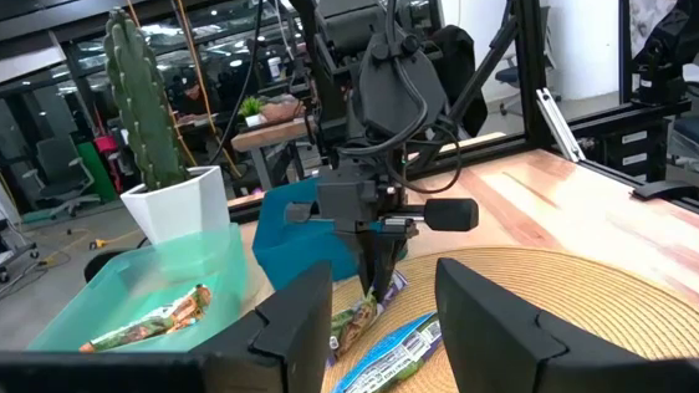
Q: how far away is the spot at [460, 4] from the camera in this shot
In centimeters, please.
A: 350.8 centimeters
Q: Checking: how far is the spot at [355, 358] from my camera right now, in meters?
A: 0.343 meters
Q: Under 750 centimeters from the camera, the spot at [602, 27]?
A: yes
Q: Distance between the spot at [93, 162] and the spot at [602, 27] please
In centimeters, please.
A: 481.6 centimeters
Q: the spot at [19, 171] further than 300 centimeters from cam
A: yes
